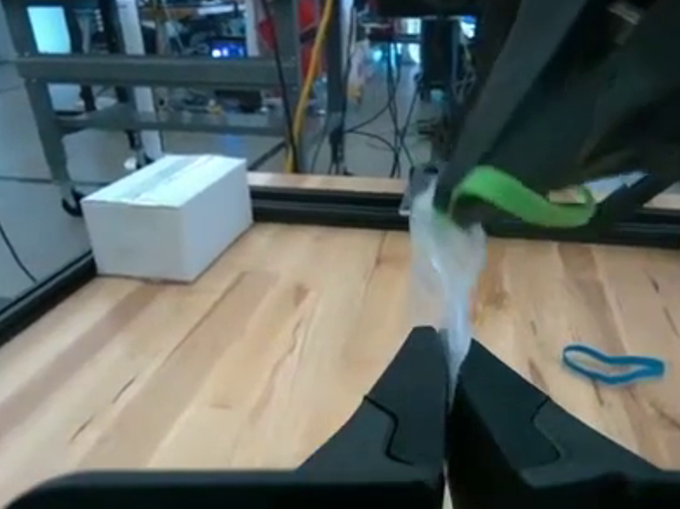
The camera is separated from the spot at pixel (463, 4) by 19.9 cm.
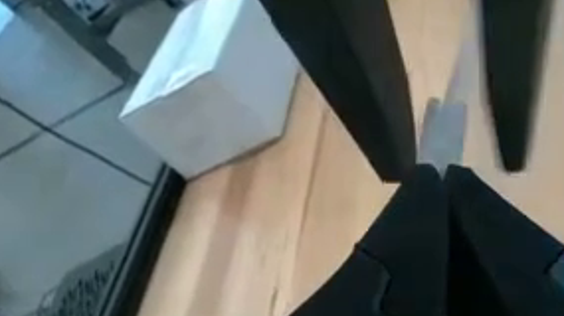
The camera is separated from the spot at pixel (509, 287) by 6.6 cm.
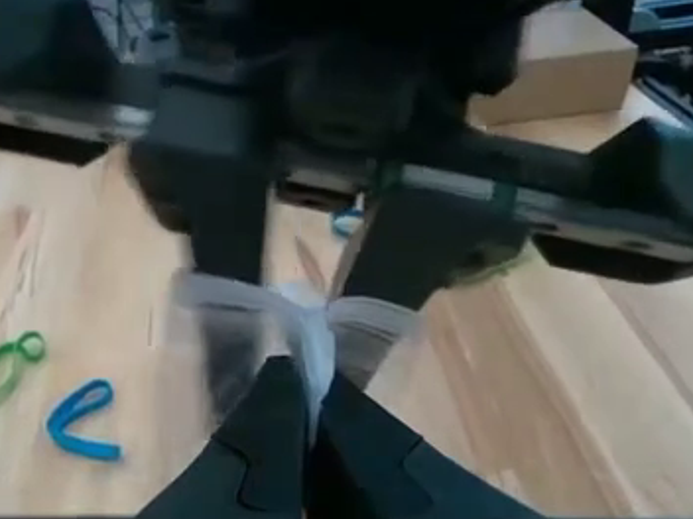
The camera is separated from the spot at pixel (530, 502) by 27.4 cm.
